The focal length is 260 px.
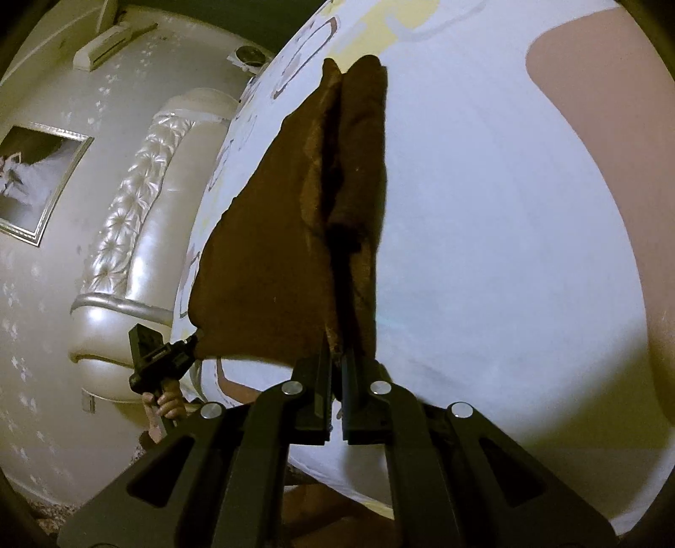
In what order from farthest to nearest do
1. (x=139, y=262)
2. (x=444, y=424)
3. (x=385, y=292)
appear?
1. (x=139, y=262)
2. (x=385, y=292)
3. (x=444, y=424)

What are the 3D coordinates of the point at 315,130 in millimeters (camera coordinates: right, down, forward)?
(-14, -90, 148)

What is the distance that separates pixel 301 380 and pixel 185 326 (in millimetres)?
707

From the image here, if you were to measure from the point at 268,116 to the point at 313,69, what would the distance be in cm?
16.5

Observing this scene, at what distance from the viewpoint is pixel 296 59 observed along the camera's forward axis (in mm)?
483

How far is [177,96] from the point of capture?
1241 mm

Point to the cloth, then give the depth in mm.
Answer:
[270,253], 194 mm

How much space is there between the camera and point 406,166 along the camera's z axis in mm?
121

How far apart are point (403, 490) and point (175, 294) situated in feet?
3.77

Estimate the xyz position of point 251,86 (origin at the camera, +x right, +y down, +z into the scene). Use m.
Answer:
(-0.574, -1.238, 1.341)

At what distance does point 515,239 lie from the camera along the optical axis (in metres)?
0.07

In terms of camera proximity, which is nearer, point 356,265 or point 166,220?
point 356,265

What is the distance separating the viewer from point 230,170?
2.086 ft

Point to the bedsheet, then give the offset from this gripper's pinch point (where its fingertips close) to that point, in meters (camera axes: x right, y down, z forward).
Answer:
[506,211], offset (0.058, -0.058, -0.054)

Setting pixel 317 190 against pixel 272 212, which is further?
pixel 272 212

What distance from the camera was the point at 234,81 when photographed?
66.71 inches

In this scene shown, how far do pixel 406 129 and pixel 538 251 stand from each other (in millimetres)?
99

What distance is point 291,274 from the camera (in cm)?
16.1

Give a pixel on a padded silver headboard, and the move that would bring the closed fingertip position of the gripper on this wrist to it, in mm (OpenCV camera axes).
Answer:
[127,236], offset (-989, -204, 787)

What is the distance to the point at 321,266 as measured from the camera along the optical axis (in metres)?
0.12
